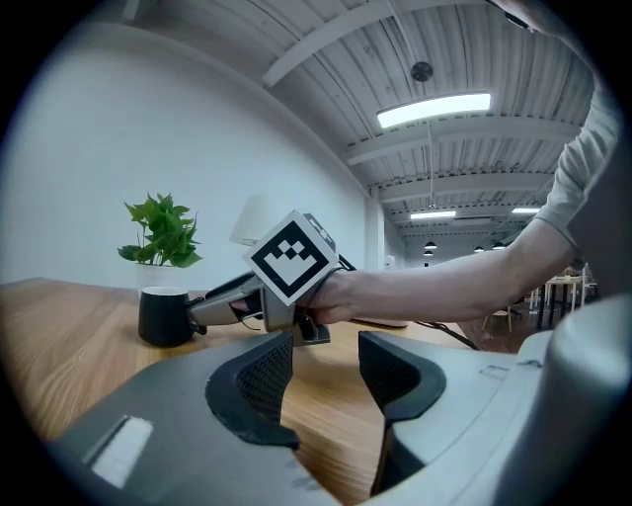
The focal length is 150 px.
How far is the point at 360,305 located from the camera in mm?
156

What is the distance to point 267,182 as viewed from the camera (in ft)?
4.201

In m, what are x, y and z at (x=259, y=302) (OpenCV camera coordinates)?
(-0.063, 0.053, 0.150)

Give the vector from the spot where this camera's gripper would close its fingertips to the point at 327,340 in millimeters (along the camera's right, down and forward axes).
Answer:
(4, 56, 62)

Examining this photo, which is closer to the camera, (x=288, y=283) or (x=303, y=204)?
(x=288, y=283)

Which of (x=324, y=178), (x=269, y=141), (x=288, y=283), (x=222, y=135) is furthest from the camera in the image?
(x=324, y=178)

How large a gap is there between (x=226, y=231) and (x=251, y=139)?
89.0cm

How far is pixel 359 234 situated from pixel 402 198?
4.832 ft

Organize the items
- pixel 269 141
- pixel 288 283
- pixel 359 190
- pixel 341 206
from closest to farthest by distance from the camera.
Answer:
pixel 288 283
pixel 269 141
pixel 341 206
pixel 359 190

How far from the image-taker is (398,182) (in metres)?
3.007

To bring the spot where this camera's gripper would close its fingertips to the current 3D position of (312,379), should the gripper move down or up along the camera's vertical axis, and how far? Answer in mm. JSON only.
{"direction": "down", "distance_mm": 87}

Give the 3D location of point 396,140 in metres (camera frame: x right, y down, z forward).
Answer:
(1.134, -1.634, 1.699)

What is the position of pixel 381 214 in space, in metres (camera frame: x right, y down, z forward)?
(1.428, -0.873, 3.129)

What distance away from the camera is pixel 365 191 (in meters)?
2.928

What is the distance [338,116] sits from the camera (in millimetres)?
1631

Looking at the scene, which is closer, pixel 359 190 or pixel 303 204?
pixel 303 204

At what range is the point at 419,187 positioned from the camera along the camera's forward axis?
277.6cm

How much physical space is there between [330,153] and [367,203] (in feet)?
5.083

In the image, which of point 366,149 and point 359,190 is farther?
point 359,190

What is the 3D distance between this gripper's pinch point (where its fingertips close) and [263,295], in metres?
0.065

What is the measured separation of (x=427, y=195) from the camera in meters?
2.721

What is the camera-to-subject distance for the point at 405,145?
1.679 meters

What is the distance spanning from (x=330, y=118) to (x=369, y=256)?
2587 mm

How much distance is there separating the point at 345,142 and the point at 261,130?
1536 millimetres

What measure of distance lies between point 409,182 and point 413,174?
28.9 cm

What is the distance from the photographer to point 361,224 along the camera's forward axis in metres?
2.902

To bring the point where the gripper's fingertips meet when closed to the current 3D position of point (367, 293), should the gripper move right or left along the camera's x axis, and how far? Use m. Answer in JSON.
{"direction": "right", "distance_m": 0.047}
